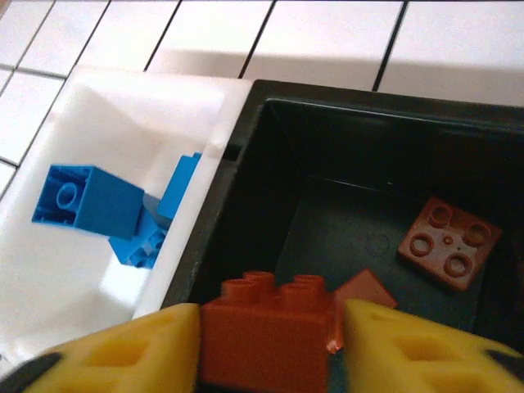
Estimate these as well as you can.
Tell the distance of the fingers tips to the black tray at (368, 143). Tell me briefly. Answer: roughly 0.080 metres
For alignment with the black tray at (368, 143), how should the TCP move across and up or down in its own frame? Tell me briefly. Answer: Go 0.041 metres to the right and 0.034 metres up.
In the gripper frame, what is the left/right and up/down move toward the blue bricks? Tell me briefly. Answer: About 0.088 metres to the left and 0.002 metres up.
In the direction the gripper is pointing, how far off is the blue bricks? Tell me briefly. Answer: Around 0.072 metres to go.
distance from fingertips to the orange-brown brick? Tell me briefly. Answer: Close to 0.015 metres.
